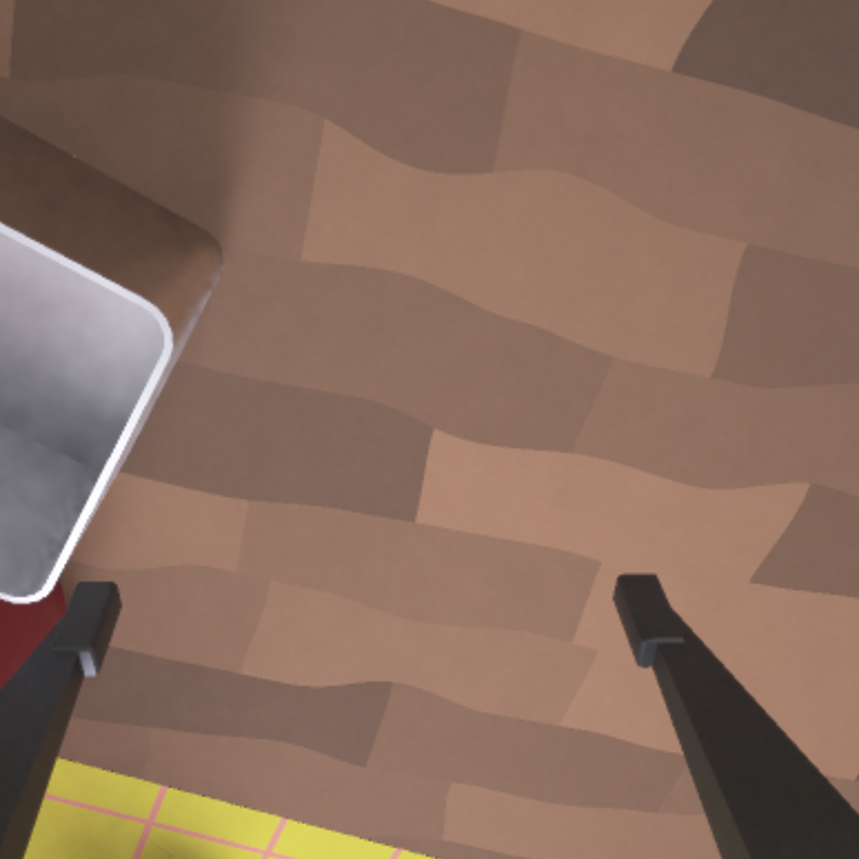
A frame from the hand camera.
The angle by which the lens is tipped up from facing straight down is 26 deg.
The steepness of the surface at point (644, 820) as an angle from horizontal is 0 deg.
